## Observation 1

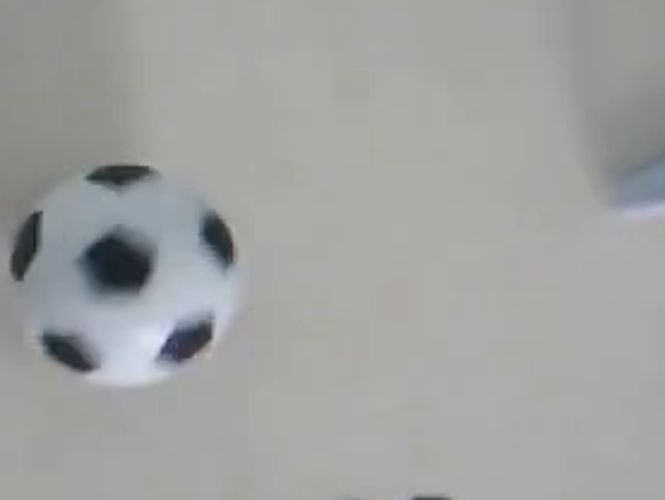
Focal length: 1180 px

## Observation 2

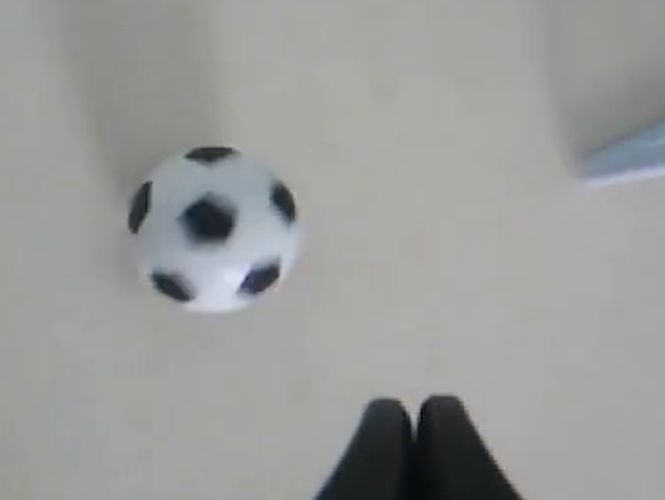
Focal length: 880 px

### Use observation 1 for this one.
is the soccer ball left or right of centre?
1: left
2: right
1

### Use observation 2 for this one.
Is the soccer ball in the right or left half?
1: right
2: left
2

